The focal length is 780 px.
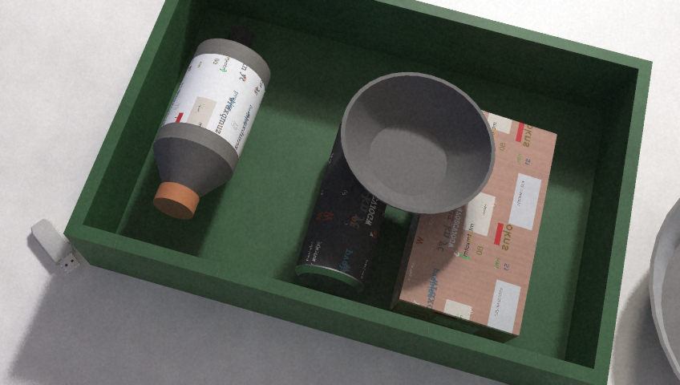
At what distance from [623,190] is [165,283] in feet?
1.14

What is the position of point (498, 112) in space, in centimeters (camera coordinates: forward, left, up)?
(66.7, -13.6, 6.8)

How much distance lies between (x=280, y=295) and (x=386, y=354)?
0.11 metres

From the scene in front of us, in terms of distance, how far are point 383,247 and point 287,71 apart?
177 millimetres

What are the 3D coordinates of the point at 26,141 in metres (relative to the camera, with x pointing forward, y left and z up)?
(0.640, 0.258, 0.042)

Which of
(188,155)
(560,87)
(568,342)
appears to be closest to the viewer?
(188,155)

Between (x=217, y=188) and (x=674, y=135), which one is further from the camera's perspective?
(x=674, y=135)

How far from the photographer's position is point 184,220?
61.8cm

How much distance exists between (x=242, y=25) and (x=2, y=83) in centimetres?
21.0

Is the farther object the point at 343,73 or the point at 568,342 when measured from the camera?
the point at 343,73

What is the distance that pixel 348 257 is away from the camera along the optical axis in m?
0.56

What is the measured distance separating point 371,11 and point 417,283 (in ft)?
0.74

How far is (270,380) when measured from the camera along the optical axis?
0.58 meters

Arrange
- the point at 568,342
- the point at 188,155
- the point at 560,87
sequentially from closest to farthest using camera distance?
the point at 188,155
the point at 568,342
the point at 560,87

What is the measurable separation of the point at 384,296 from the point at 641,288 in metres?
0.21

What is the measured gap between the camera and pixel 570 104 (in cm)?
67.4

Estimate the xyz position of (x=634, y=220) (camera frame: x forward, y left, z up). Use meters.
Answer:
(0.640, -0.242, -0.023)

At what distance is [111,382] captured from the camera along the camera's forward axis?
0.57 m

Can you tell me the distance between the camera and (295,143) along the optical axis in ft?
2.12

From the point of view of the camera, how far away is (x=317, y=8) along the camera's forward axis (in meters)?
0.65

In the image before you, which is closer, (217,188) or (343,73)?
(217,188)

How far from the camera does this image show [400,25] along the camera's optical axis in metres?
0.64

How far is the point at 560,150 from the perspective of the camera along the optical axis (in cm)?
65.7
